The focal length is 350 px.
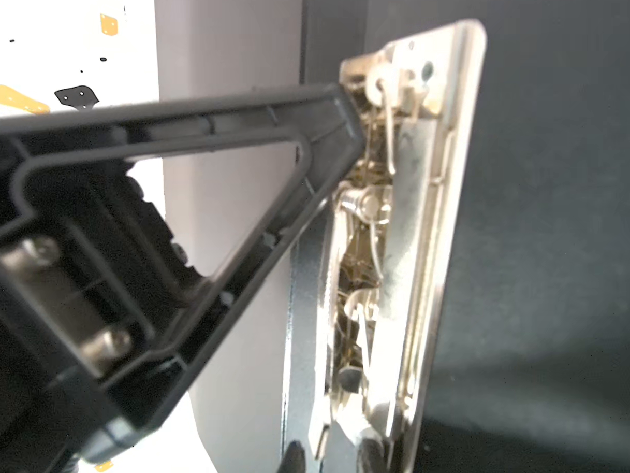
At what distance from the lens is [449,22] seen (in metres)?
0.064

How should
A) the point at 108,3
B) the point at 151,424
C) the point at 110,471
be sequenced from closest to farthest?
the point at 151,424 → the point at 108,3 → the point at 110,471

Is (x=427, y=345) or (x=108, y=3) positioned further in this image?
(x=108, y=3)

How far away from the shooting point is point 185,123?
7.4 cm

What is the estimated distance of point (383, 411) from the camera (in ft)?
0.266

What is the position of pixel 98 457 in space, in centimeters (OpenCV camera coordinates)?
(-4.5, 4.3, 7.2)

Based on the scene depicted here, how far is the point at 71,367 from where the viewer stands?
0.212ft

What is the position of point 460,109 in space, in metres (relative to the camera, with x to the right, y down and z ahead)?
(0.026, -0.021, 0.063)

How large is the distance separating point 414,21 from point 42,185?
7.6cm

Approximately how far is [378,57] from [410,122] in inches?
0.65

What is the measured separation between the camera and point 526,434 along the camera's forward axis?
57mm

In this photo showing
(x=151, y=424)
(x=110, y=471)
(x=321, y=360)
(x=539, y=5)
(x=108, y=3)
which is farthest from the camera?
(x=110, y=471)

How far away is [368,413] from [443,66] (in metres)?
0.075

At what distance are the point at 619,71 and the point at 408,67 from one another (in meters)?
0.035

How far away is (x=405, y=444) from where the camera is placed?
0.258 feet

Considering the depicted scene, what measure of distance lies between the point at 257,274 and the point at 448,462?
0.186 ft

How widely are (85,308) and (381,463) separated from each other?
7.1 cm

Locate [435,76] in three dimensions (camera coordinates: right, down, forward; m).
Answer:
(0.023, -0.028, 0.066)

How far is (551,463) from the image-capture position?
0.054 m

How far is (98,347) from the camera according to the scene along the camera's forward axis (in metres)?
0.067

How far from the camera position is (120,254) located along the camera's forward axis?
7.7 centimetres

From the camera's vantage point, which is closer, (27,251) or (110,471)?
(27,251)

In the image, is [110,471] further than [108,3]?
Yes
